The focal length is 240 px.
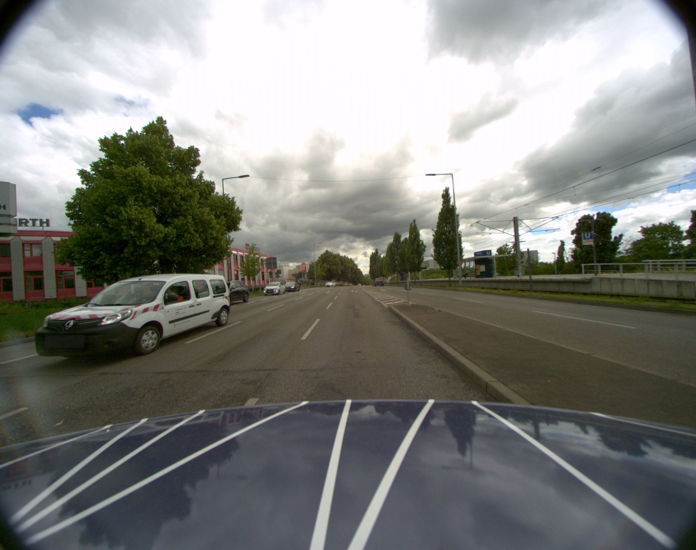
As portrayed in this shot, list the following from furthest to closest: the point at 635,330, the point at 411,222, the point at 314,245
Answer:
the point at 314,245 > the point at 411,222 > the point at 635,330

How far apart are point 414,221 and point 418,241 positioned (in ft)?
10.8

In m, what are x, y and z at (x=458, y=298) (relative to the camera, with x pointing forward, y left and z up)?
(15.80, -7.07, -1.34)

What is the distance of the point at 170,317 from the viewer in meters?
6.00

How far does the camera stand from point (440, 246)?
25791 mm

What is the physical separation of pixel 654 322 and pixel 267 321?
12610 mm

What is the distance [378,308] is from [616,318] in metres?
8.52

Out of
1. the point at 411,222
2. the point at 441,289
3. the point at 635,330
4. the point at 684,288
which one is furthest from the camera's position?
the point at 411,222

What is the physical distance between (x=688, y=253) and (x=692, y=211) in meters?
5.02

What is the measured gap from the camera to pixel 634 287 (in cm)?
1440

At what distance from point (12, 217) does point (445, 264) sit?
33.1m

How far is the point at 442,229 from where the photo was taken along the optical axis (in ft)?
85.1

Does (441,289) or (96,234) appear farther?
(441,289)

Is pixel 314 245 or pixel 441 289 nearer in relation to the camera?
pixel 441 289

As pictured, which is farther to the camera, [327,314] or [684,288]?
[684,288]

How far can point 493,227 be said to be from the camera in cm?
2570

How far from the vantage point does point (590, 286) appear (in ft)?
55.3

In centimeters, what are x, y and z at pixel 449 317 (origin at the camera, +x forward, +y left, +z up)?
(862, -352, -140)

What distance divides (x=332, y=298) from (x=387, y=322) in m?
11.2

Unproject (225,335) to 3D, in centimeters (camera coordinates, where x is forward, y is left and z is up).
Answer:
(757, 384, -179)

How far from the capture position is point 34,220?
2540 centimetres

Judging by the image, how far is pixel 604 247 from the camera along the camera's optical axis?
129 feet

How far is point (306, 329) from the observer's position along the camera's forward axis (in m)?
8.00
